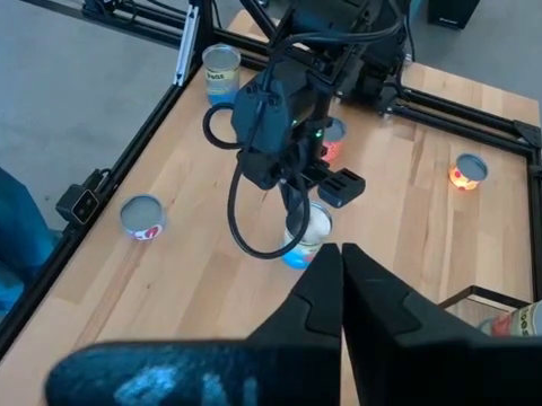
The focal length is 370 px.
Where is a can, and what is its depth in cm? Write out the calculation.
Location: (142, 220)
Endpoints: (132, 196), (153, 237)
Apparent span = √((153 - 132)² + (237 - 196)²) = 46 px
Physical span ≈ 7.1 cm
Depth = focal length · physical span / apparent span = 370 · 7.1 / 46 = 57.1 cm
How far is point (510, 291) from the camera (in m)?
0.609
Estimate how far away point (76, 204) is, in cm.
52.5
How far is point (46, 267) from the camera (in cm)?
52.2
